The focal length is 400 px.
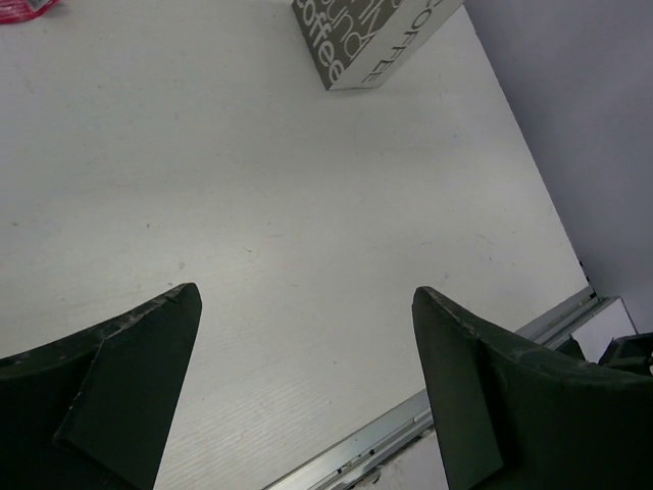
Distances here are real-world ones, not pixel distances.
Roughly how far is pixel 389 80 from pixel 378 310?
0.337 metres

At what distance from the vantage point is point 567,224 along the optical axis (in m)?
0.744

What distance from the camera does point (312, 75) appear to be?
499mm

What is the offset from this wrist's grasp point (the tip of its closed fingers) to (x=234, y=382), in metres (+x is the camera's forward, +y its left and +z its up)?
(0.199, 0.068, -0.099)

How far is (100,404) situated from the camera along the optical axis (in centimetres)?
8.5

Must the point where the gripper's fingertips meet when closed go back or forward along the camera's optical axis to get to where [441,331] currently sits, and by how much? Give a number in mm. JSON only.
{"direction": "back", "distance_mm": 34}

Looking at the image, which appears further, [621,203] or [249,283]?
[621,203]

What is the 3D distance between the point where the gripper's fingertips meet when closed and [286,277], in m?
0.255

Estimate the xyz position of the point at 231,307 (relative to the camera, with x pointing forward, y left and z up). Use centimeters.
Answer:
(36.6, 8.0, -5.4)

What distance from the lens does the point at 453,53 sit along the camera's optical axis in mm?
678

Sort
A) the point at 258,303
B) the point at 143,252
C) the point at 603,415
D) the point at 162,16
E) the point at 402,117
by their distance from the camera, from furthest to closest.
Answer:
the point at 402,117 > the point at 162,16 > the point at 258,303 > the point at 143,252 > the point at 603,415

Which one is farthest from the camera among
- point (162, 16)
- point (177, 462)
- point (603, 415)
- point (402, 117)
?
point (402, 117)

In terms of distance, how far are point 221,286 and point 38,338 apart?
0.143 metres

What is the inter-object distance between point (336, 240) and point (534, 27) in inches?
23.43

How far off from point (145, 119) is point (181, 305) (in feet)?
1.002

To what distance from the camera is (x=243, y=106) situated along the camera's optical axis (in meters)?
0.435

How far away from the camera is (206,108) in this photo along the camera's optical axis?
0.412 meters

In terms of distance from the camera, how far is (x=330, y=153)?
0.477m

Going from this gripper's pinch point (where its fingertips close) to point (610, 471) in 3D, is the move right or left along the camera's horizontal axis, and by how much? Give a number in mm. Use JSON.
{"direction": "right", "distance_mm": 44}

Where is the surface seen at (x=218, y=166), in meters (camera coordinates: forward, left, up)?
(0.400, 0.100, 0.082)

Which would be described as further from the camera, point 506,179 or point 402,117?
point 506,179

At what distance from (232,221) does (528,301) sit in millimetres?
449

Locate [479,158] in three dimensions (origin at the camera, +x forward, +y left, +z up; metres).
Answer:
(0.626, -0.252, 0.142)

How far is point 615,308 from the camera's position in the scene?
2.284 ft

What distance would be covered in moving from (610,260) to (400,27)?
57.8cm

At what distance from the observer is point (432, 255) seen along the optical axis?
0.513 metres

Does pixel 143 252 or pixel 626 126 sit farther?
pixel 626 126
